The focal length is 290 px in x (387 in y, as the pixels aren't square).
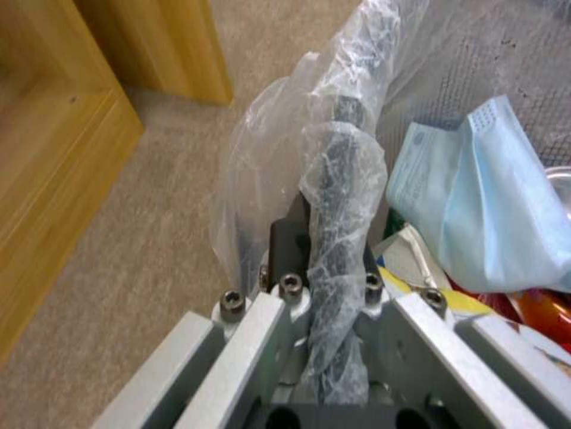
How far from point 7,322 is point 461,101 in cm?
57.8

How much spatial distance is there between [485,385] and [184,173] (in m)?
0.505

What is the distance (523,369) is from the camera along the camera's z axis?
0.220 ft

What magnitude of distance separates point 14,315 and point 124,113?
0.288 meters

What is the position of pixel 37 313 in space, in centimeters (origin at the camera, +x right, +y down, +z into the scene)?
(-37.6, 11.0, 43.3)

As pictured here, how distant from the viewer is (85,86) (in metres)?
0.509

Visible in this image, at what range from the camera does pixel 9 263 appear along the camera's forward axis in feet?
1.303

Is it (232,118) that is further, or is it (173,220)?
(232,118)

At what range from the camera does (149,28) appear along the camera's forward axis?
0.502 meters

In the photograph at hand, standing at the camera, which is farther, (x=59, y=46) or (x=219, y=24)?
(x=219, y=24)

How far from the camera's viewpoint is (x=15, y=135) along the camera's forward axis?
1.583 ft

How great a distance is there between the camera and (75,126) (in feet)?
1.545

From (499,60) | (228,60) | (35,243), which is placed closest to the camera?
(499,60)

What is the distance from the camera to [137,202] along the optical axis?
49.6cm

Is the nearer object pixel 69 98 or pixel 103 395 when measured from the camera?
pixel 103 395

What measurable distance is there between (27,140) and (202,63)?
0.303m

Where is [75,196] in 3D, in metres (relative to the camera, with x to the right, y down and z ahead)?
(-0.340, -0.025, 0.465)

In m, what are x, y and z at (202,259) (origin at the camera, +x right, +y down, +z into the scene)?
(-0.124, 0.048, 0.434)

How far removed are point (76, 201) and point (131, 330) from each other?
19.8 cm

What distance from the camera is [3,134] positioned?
48.9cm

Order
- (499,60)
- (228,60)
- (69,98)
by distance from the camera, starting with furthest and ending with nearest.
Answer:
1. (228,60)
2. (69,98)
3. (499,60)

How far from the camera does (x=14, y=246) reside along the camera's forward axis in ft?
1.312

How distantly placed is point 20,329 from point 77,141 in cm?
22.5
